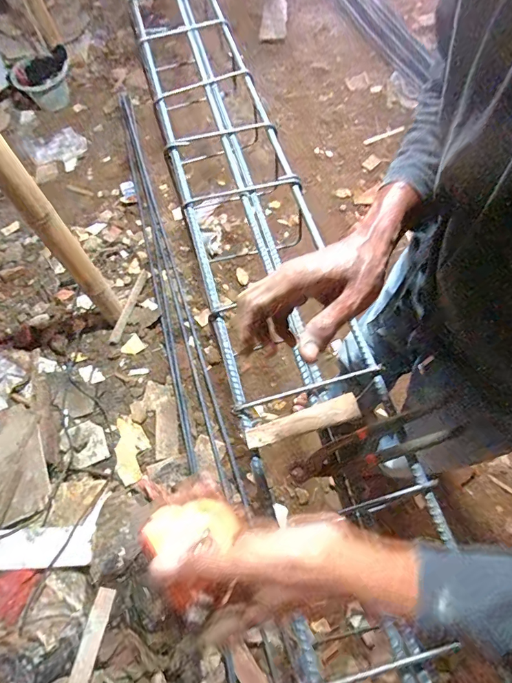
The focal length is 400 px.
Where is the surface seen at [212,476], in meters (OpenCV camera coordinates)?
(-0.136, 0.419, 1.259)

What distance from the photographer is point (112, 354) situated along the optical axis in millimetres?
1451

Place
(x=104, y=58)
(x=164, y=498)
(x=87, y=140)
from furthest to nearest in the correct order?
(x=104, y=58)
(x=87, y=140)
(x=164, y=498)

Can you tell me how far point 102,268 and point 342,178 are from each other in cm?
102.6

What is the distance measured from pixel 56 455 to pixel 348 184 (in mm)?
1462

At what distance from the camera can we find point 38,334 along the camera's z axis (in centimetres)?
148.2

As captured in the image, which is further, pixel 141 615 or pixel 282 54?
pixel 282 54

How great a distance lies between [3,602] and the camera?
1059mm

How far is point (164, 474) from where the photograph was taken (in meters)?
1.246

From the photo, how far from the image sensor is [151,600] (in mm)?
1025

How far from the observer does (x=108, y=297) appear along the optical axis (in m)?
1.541

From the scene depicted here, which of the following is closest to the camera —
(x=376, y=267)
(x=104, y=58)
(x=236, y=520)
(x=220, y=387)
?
(x=236, y=520)

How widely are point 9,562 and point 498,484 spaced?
4.654 ft

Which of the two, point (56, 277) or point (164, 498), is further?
point (56, 277)

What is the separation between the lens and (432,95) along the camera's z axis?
41.8cm

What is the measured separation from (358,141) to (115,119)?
108.3 cm

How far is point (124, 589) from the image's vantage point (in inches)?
41.70

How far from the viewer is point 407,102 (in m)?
1.721

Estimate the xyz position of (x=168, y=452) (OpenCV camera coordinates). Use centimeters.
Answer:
(-27.6, 35.1, 128.5)

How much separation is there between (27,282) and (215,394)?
0.888m

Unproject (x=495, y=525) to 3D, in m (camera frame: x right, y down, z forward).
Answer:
(0.695, 0.535, 1.176)

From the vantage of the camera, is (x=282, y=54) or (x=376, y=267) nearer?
(x=376, y=267)

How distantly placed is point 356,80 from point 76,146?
4.167 feet
